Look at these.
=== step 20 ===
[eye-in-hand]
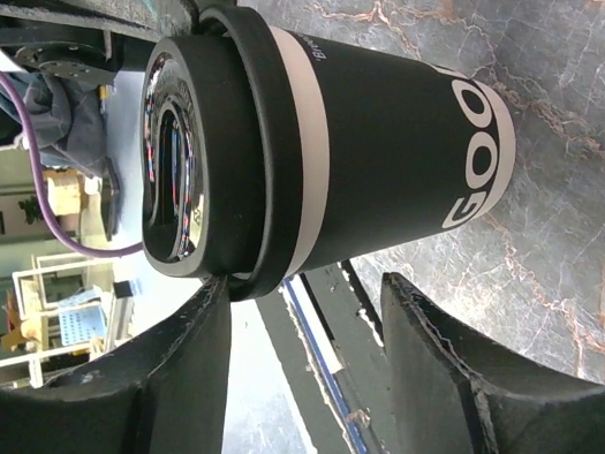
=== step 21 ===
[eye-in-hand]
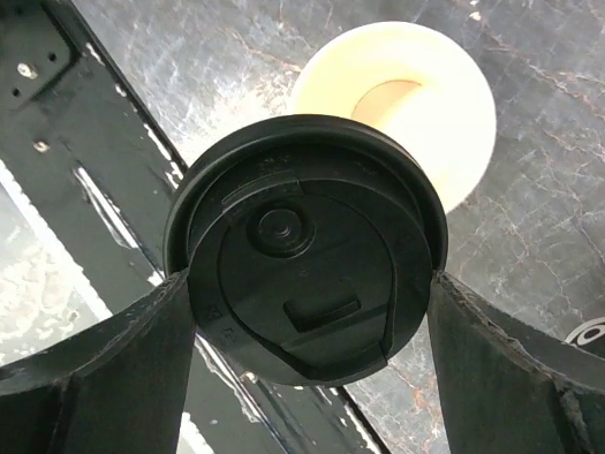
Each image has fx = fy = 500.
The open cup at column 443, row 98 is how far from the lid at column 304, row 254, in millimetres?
~108 millimetres
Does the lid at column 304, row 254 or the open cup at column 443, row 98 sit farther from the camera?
the open cup
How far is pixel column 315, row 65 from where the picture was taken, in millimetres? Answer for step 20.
~130 millimetres
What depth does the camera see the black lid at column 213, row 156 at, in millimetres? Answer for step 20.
~117 millimetres
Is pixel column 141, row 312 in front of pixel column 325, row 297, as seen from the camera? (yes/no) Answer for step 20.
no
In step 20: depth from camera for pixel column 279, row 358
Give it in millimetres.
~365 millimetres
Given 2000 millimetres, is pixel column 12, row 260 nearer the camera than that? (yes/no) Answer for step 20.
no
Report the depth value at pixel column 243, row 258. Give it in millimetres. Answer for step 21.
~138 millimetres
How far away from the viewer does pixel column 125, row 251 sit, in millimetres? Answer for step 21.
~373 millimetres
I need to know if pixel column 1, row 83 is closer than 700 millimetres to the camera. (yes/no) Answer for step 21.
yes
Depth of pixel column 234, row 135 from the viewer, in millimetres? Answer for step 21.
~136 millimetres
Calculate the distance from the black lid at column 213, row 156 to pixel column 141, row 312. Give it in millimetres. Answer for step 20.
~687 millimetres
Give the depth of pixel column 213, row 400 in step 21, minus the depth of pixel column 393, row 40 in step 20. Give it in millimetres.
143 millimetres
